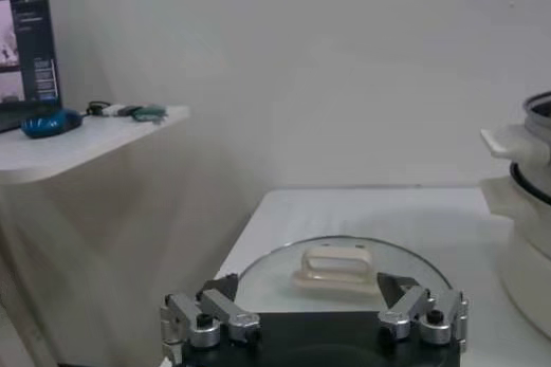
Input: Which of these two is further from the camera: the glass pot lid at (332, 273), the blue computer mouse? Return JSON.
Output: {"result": "blue computer mouse"}
